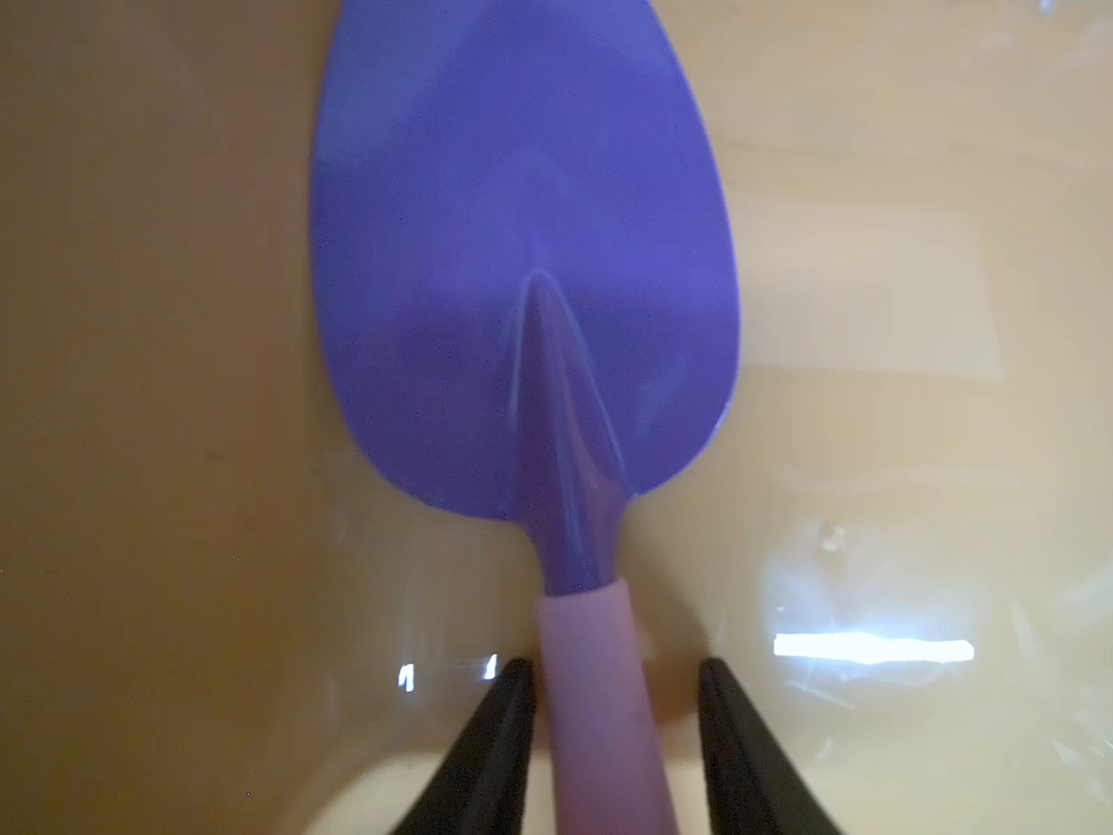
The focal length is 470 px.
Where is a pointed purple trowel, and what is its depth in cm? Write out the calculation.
Position in the image: (522, 253)
Edge pixels: (344, 416), (721, 416)
Span in the image = 721 − 344 = 377 px
True span ≈ 7.2 cm
Depth = focal length × true span / span in the image = 470 × 7.2 / 377 = 9.0 cm
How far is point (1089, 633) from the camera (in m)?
0.096
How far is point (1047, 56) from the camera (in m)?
0.084
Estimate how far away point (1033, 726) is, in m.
0.099
